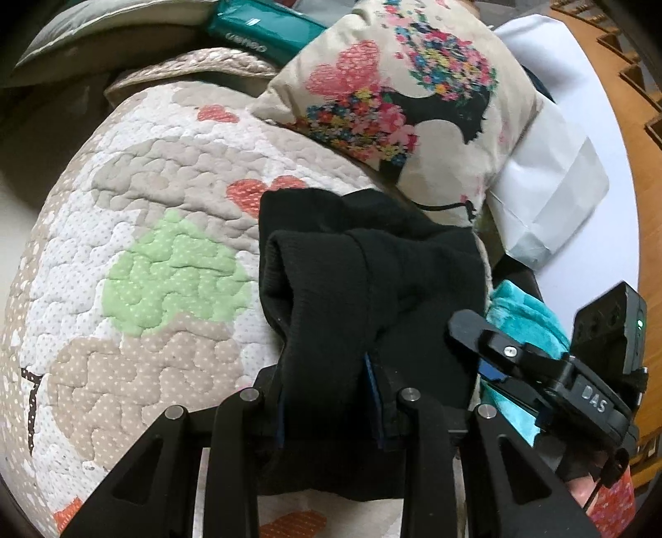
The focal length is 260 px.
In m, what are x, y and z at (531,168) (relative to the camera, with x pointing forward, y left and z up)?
(0.349, -0.395, 0.217)

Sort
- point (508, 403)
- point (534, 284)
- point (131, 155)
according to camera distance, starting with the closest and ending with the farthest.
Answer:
point (131, 155)
point (508, 403)
point (534, 284)

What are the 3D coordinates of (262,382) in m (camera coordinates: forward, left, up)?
(0.079, 0.023, -0.035)

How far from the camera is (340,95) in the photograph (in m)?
0.22

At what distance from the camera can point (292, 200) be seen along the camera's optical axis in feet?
0.46

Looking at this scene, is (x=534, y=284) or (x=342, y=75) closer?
(x=342, y=75)

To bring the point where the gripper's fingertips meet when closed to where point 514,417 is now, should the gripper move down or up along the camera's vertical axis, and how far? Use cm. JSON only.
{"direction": "down", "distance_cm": 16.1}

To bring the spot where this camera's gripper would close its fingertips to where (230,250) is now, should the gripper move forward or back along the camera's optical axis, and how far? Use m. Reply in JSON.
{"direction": "forward", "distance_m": 0.040}

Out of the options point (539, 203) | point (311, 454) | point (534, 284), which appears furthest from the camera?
point (534, 284)

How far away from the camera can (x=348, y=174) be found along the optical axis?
0.28 metres

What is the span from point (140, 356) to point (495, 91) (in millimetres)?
467

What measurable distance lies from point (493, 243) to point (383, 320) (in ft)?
1.78

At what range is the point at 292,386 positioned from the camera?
0.08m

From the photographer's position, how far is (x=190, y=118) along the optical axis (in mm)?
182

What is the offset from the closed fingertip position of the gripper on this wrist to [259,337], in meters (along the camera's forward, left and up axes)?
(0.033, 0.047, -0.004)

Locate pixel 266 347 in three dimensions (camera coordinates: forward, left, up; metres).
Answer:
(0.164, 0.043, -0.046)

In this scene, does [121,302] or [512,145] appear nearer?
[121,302]

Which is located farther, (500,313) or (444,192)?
(500,313)

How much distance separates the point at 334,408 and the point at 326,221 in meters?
0.10

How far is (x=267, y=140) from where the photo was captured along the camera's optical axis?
229mm

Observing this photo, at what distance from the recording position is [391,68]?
7.86 inches

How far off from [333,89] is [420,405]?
283mm

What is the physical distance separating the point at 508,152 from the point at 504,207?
0.14 metres

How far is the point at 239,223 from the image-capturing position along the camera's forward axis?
0.593ft

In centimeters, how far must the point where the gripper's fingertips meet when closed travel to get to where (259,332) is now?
5.9

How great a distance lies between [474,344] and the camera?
12.0 cm

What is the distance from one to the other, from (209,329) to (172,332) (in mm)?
24
